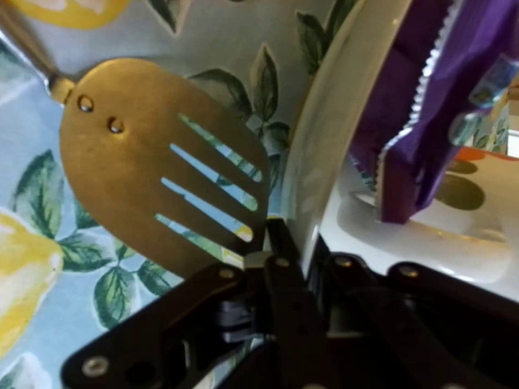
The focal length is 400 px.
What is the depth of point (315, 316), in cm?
9.4
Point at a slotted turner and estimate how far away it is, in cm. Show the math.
Location: (126, 173)
Endpoints: (68, 181), (153, 64)
Apparent size = √((153 − 68)² + (181 − 64)²) = 145 px
Actual size ≈ 4.9 cm
Depth = focal length × actual size / apparent size = 400 × 4.9 / 145 = 13.5 cm
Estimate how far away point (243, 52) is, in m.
0.17
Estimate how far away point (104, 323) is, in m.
0.16
